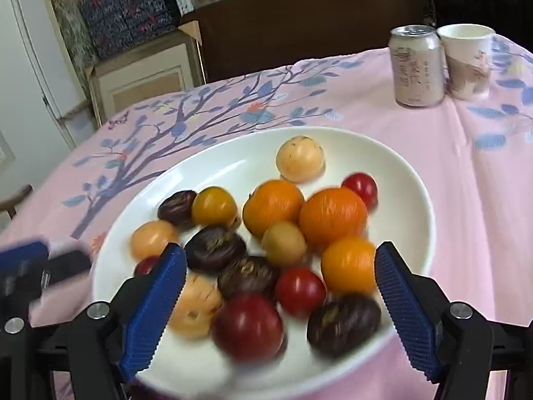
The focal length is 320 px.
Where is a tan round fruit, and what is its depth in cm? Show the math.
Pixel: (301, 158)
Edges: (278, 170), (322, 148)
Apparent size = √((322 - 278)² + (170 - 148)²) = 49 px
Physical size ≈ 4.3 cm
Depth = focal length · physical size / apparent size = 320 · 4.3 / 49 = 28.1 cm
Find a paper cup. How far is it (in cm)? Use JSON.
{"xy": [467, 44], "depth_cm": 29.3}
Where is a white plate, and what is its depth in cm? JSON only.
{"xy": [195, 370], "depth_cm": 15.5}
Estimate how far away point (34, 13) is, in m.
0.993
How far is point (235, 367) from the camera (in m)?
0.156
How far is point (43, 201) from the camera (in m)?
0.408
